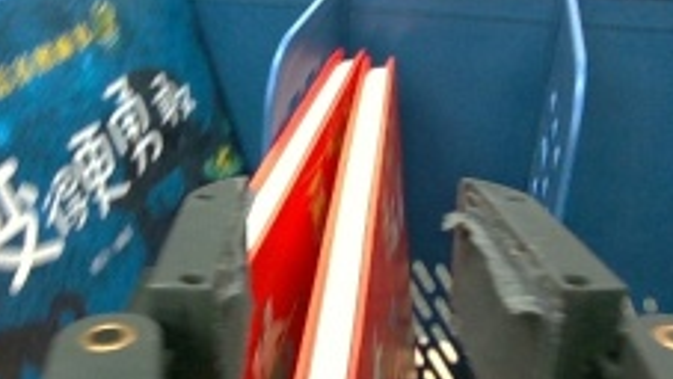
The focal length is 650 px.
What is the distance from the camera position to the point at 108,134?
0.221 m

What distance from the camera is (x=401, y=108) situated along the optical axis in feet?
0.884

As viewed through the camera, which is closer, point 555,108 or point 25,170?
point 25,170

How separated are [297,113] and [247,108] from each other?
0.284 feet

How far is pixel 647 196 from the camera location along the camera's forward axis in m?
0.265

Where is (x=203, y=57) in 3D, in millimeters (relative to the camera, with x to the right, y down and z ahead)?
(-58, -57, 274)

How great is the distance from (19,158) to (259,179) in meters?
0.074

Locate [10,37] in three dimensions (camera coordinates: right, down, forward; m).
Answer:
(-0.097, -0.045, 0.184)

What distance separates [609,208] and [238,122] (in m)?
0.163

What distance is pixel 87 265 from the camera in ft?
0.690

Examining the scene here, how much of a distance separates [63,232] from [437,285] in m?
0.182

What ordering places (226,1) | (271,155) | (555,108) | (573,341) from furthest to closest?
(226,1), (555,108), (271,155), (573,341)

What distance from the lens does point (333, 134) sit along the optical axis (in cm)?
21.5

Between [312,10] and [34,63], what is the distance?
8.9 cm

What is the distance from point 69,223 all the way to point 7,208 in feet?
0.079

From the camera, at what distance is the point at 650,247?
0.278 metres

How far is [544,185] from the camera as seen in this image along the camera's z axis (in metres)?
0.216

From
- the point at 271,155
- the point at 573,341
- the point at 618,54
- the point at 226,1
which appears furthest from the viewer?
the point at 226,1

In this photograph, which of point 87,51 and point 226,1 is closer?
point 87,51

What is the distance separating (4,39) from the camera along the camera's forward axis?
18.2cm

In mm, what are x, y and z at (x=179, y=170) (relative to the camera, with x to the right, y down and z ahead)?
(-64, -8, 256)

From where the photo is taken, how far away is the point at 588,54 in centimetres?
23.9

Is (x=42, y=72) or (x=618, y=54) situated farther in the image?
(x=618, y=54)
